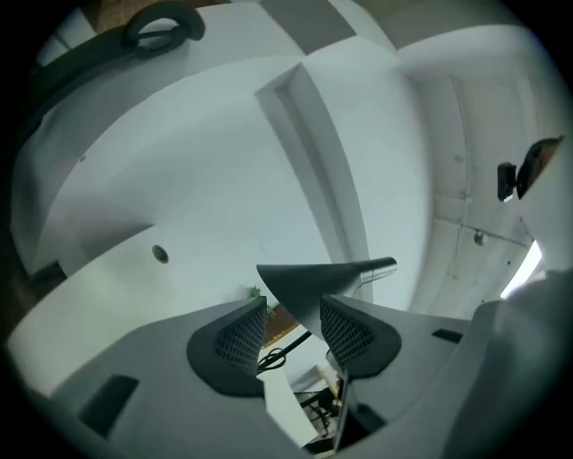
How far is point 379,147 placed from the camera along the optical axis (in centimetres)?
49.6

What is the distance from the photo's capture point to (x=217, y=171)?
415mm

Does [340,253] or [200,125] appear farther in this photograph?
[340,253]

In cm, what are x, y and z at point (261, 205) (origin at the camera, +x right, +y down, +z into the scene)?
(-10.8, -9.3, 51.3)

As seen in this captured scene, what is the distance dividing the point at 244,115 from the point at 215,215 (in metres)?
0.392

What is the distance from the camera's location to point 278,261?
602mm

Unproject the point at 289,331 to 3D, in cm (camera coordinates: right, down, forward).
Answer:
(0.0, 44.6, 51.1)

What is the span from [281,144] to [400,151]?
0.681 metres

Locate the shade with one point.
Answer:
(309, 280)

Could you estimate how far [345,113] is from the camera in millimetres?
392

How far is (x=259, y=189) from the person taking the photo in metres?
0.495

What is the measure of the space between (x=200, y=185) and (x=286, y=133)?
0.387 metres

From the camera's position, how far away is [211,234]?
45.2cm

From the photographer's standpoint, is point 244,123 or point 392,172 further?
point 392,172

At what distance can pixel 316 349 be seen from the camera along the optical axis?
1.045 metres

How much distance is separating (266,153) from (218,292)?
1.957ft

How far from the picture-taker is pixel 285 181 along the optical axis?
53.3cm

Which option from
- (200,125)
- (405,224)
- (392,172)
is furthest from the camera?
(405,224)
